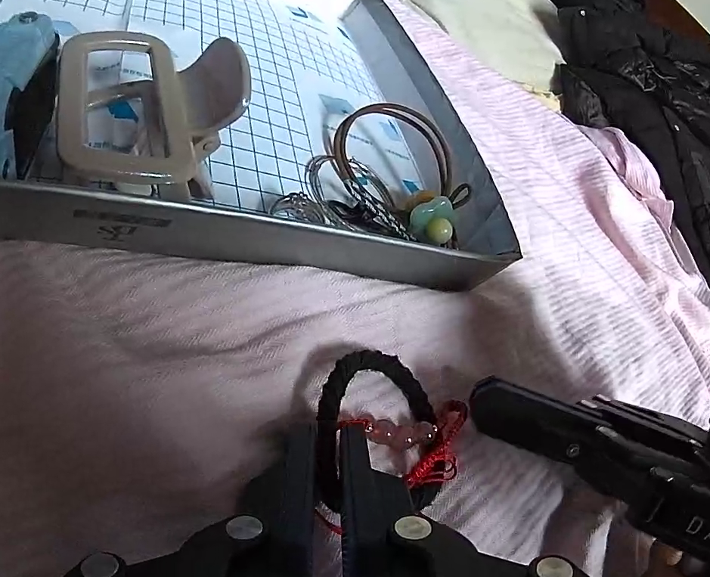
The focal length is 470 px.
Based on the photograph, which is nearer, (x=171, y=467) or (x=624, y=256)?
(x=171, y=467)

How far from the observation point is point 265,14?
0.23m

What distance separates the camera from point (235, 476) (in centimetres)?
10.0

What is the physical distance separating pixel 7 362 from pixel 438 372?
0.14m

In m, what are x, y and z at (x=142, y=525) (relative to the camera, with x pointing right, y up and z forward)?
(-0.044, -0.050, 0.081)

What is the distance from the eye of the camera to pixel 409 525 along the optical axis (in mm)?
76

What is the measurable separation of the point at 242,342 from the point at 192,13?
6.92 inches

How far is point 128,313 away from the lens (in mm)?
104

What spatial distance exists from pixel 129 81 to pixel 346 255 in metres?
0.10

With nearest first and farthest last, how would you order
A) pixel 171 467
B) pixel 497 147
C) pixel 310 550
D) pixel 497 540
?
pixel 310 550 → pixel 171 467 → pixel 497 540 → pixel 497 147

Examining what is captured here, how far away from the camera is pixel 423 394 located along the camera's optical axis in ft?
0.50

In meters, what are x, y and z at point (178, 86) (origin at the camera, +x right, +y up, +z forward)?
(-0.048, 0.058, 0.115)

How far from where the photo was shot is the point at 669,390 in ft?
0.95

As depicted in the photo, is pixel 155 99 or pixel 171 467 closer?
pixel 171 467

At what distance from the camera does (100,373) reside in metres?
0.09

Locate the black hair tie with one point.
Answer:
[373,391]

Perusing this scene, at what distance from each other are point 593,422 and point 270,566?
0.398ft

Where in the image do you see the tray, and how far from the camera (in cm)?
[245, 243], 12.4 cm

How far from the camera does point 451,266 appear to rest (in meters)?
0.17
